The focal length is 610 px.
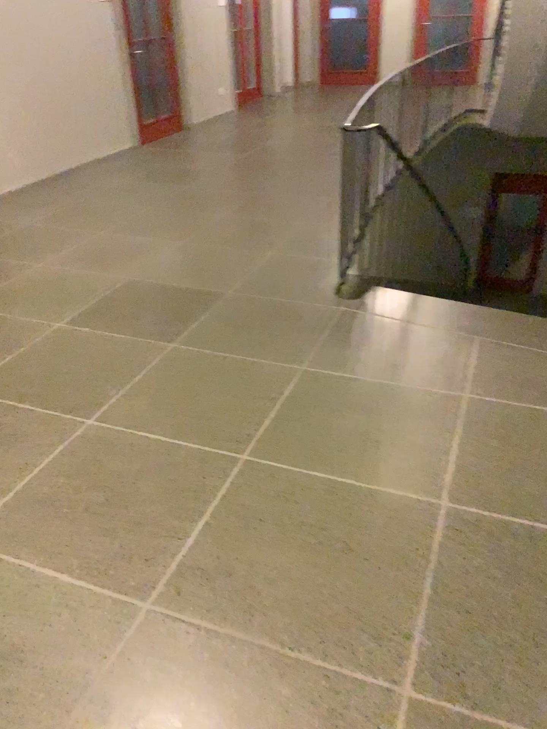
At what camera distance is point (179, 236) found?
14.4ft

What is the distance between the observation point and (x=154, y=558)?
6.01ft

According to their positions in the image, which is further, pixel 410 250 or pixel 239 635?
pixel 410 250

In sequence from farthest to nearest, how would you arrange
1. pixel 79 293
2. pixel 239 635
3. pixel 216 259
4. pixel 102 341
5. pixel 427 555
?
pixel 216 259, pixel 79 293, pixel 102 341, pixel 427 555, pixel 239 635

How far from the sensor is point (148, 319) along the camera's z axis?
10.7 ft

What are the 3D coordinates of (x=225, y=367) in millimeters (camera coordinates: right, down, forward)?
(-218, 50, 2799)

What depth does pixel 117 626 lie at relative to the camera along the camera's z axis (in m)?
1.63

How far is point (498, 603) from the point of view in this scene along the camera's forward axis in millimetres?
1655

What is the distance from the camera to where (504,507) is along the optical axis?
6.45ft

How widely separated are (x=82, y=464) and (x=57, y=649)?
756 mm

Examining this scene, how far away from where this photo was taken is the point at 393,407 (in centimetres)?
248

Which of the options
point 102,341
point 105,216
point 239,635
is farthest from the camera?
point 105,216

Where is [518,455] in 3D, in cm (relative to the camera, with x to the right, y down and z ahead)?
(89, 36, 219)

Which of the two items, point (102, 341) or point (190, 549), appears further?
point (102, 341)

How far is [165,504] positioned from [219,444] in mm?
355

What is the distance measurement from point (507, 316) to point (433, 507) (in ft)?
5.01

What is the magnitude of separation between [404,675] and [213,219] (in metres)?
3.77

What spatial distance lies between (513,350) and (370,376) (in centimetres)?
71

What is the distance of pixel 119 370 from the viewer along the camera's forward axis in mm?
2807

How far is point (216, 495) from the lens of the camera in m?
2.06

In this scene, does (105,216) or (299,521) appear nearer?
(299,521)

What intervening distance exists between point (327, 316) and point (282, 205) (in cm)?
201

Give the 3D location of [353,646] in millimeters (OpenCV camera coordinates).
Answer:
(209, 748, 1564)
